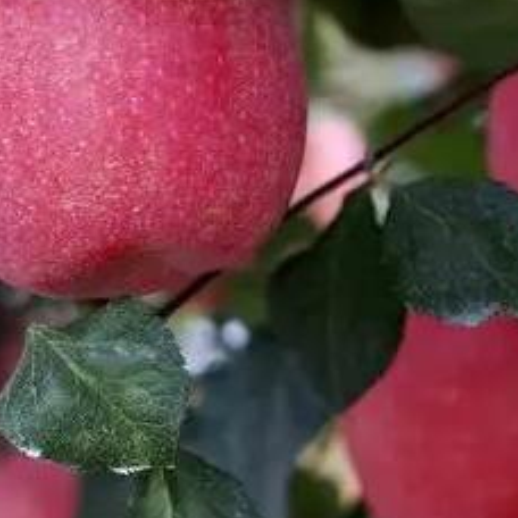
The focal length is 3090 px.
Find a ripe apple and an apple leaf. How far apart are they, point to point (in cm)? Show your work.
Ripe apple: pixel (103, 105), depth: about 60.4 cm
Apple leaf: pixel (341, 305), depth: about 69.3 cm
Offset in the image plane: about 7.0 cm
Depth offset = 69.3 - 60.4 = 8.9 cm
Distance = sqrt(offset in the image plane^2 + depth offset^2) = sqrt(7.0^2 + 8.9^2) = 11.3 cm
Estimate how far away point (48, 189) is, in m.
0.606
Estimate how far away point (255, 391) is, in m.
0.824
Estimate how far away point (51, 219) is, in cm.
60.7
